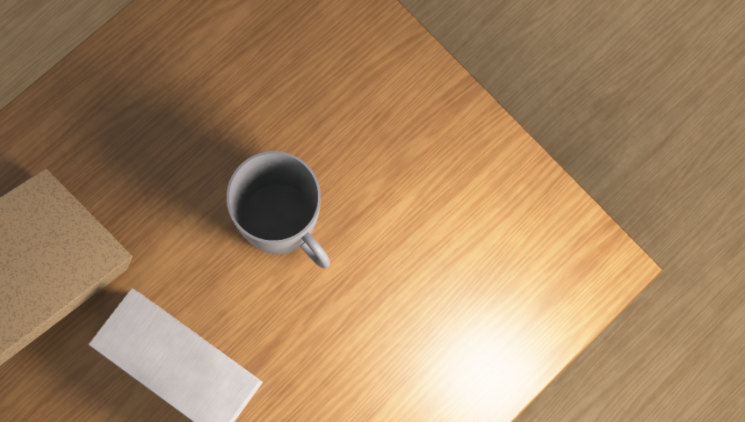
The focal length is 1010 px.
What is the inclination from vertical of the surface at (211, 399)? ~90°
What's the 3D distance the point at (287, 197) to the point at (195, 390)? ~23.6 centimetres
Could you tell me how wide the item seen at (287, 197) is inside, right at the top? ~8.8 centimetres
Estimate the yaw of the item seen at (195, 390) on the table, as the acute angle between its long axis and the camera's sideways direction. ~35°
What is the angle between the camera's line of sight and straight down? ~11°
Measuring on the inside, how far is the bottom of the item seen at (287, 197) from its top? ~11.6 centimetres
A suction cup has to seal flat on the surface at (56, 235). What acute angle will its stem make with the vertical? ~28°
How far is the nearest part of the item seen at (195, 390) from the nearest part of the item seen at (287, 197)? ~10.8 centimetres
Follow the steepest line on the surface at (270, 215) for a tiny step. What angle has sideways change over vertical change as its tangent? ~90°
